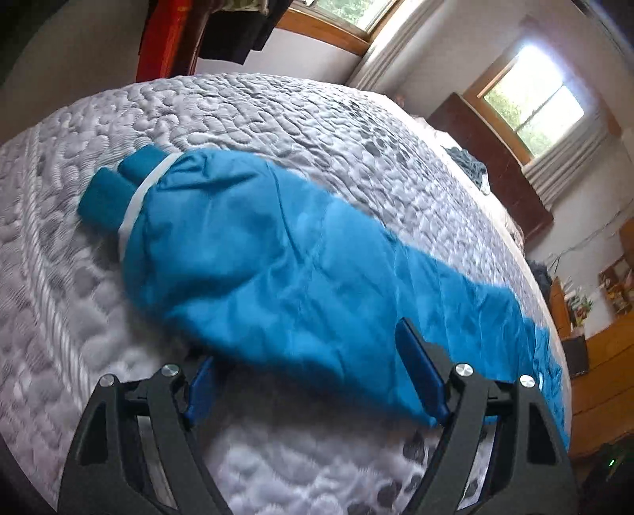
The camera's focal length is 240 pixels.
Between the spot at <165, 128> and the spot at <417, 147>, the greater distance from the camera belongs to the spot at <417, 147>.
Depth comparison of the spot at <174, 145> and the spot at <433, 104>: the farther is the spot at <433, 104>.
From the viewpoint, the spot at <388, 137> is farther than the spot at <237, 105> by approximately 203 millimeters.
